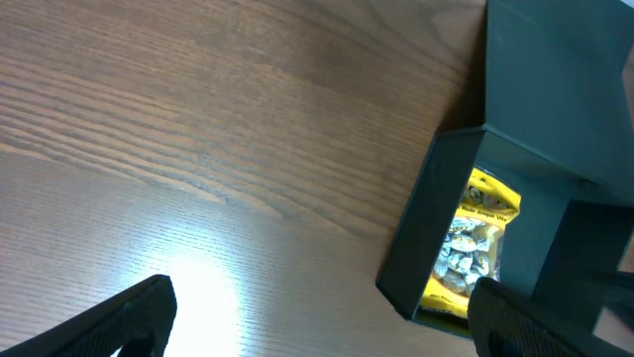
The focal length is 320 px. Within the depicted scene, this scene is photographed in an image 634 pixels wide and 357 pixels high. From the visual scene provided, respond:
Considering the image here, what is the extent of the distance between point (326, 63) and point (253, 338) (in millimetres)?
298

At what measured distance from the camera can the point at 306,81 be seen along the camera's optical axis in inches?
13.03

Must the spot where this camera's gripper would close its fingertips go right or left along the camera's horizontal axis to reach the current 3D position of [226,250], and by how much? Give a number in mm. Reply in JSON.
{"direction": "left", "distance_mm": 94}

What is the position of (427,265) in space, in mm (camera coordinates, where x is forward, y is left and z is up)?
(286, -96, -77)

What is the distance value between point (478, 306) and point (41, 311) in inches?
15.21

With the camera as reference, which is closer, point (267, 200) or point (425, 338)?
point (267, 200)

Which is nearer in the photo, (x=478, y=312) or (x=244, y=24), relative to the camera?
(x=478, y=312)

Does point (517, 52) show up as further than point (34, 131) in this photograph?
Yes

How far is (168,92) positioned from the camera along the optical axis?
309 mm

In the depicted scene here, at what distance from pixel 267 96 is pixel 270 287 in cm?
19.7

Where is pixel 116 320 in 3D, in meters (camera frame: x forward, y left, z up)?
(0.070, 0.044, -0.031)

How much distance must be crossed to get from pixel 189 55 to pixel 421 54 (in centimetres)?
24.1

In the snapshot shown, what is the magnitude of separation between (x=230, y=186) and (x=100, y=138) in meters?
0.13

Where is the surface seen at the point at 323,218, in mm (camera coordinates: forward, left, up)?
(343, -5, -42)

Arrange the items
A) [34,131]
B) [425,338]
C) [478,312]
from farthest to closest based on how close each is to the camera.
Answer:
[425,338], [34,131], [478,312]

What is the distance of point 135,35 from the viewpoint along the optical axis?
301 millimetres

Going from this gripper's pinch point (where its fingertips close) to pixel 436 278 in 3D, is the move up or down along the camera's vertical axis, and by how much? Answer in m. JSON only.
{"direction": "down", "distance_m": 0.064}

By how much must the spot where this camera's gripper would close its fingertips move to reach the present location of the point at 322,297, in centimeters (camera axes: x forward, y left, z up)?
(25.4, -0.4, -9.4)

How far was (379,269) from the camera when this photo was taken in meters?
0.36

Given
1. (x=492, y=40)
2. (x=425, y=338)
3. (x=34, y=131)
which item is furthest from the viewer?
(x=425, y=338)

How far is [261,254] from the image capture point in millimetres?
335

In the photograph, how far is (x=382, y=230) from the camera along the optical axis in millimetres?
356

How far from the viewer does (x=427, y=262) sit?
0.945 feet

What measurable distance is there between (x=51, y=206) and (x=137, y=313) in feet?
1.00

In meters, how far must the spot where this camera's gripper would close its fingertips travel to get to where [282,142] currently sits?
0.25

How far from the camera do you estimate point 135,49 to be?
30.1cm

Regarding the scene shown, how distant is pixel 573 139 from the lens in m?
0.33
